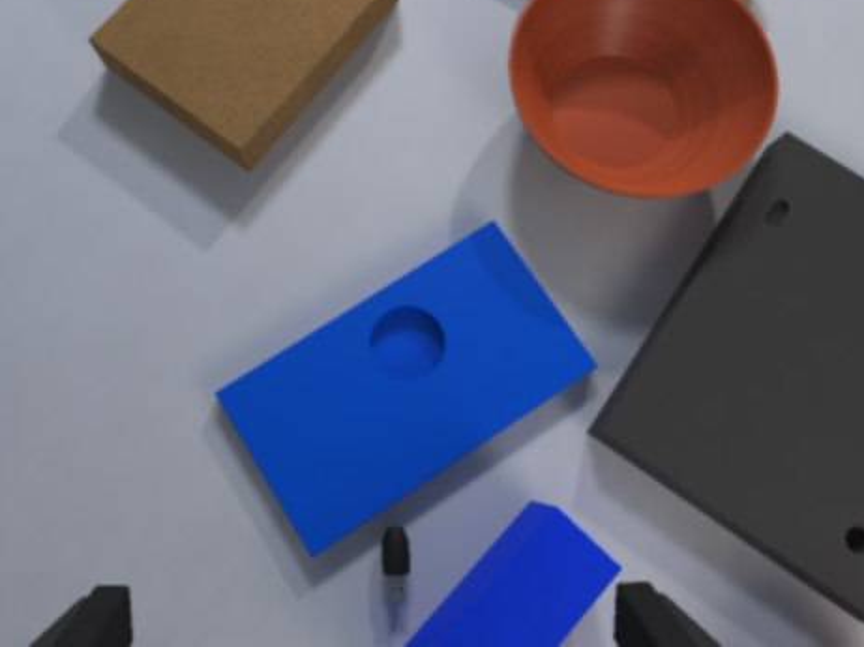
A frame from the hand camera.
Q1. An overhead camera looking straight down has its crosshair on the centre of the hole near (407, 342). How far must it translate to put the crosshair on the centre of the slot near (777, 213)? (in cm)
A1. 19.6 cm.

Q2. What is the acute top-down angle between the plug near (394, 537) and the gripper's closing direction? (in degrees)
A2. 89 deg.

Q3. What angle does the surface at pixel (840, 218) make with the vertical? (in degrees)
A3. 90 deg.

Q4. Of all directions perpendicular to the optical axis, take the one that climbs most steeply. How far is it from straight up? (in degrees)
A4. 77 deg.

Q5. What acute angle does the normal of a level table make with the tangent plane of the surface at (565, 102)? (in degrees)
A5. 90 deg.

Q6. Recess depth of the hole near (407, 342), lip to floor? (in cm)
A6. 0.8 cm.

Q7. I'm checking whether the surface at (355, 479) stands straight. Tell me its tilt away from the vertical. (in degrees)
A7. 90 deg.

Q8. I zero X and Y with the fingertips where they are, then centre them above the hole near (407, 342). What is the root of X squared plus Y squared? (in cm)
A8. 8.5 cm.

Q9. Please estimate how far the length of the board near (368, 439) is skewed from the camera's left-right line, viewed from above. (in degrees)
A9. 34 deg.

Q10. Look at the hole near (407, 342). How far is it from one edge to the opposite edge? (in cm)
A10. 3.7 cm.

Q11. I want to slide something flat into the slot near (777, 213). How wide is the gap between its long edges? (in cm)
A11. 0.8 cm.

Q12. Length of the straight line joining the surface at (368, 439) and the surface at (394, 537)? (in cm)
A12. 4.5 cm.

